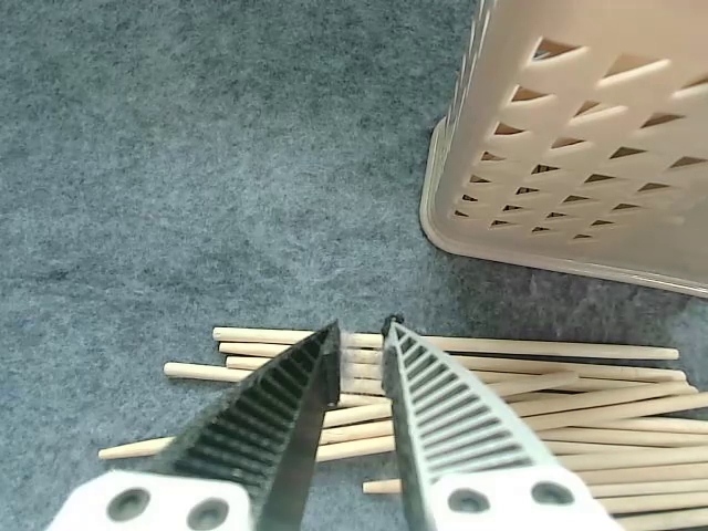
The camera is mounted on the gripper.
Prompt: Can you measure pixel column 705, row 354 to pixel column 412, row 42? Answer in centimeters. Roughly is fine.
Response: 20

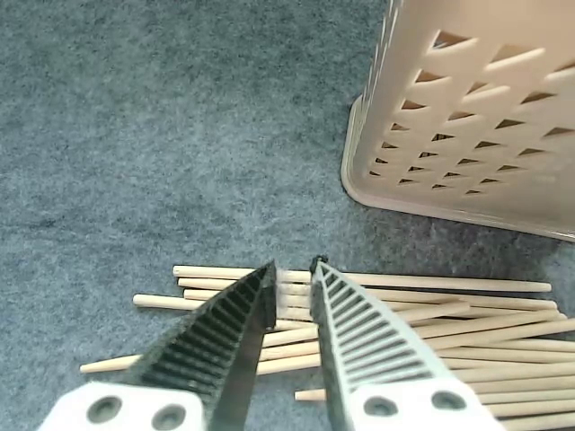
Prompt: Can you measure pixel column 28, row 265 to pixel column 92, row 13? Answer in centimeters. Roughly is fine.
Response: 17

